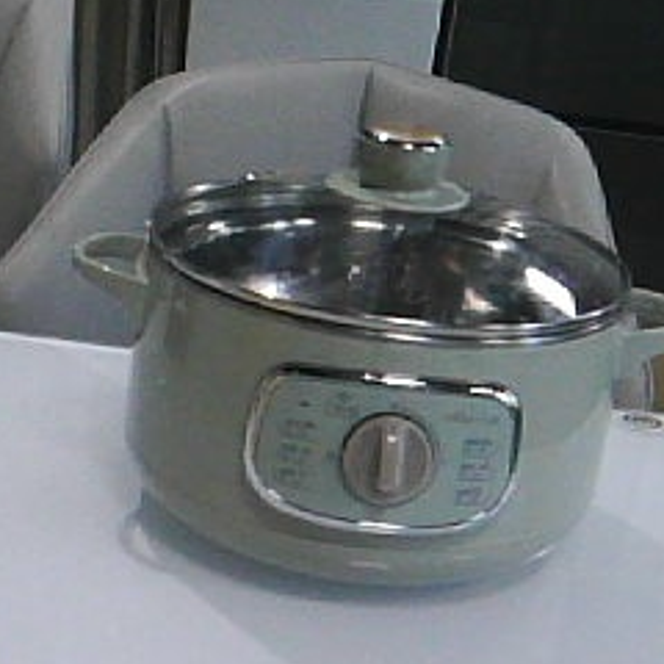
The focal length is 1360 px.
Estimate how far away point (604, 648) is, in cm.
63.3
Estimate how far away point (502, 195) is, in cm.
100.3
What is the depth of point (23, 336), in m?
0.900
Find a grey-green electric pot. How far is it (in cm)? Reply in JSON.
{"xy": [372, 380], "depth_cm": 57.6}
